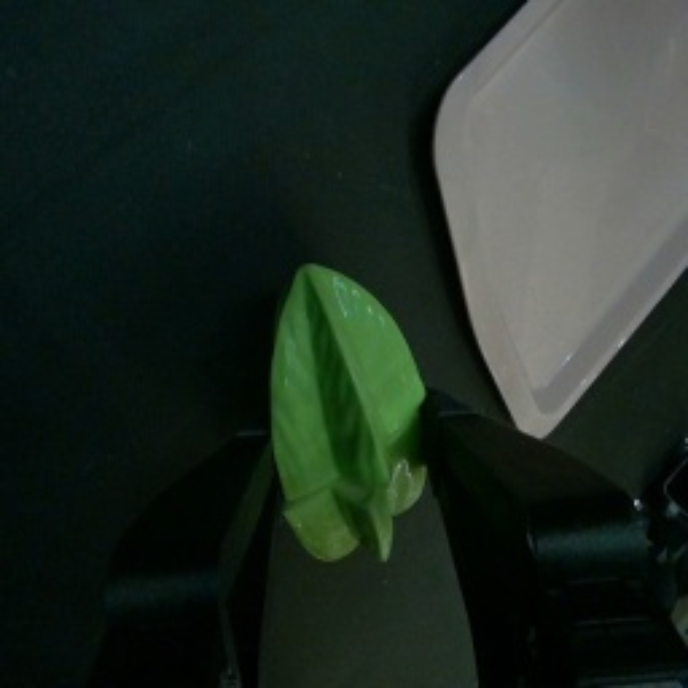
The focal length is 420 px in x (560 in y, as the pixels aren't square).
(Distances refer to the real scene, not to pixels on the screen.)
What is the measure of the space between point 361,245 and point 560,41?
4.07 inches

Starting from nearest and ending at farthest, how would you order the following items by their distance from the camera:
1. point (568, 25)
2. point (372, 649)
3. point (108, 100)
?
point (108, 100), point (568, 25), point (372, 649)

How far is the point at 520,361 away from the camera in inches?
8.21

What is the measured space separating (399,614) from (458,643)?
2.26 inches

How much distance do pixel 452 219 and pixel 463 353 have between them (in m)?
0.050

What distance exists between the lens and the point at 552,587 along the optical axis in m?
0.071

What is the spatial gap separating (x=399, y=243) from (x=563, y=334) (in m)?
0.107

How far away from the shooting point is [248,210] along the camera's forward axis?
141mm

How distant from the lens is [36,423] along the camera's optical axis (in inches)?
5.28

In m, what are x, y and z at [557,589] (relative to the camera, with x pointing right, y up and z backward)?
(0.036, -0.031, -0.071)

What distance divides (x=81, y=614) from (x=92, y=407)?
0.066m

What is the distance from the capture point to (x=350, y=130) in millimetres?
147

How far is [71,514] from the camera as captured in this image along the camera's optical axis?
0.147 m

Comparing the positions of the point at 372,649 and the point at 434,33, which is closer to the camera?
the point at 434,33

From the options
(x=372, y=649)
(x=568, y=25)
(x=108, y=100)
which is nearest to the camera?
(x=108, y=100)

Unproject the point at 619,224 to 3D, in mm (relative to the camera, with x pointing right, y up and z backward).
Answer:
(138, 47, -211)

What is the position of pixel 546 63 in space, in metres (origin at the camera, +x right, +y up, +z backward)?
(0.082, 0.086, -0.169)

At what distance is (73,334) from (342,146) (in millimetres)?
99

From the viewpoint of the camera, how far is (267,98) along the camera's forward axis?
134 mm

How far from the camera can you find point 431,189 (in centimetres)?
16.5

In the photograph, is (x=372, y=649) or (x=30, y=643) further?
(x=372, y=649)

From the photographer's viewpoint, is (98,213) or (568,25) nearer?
(98,213)

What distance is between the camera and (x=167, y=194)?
13.1 centimetres
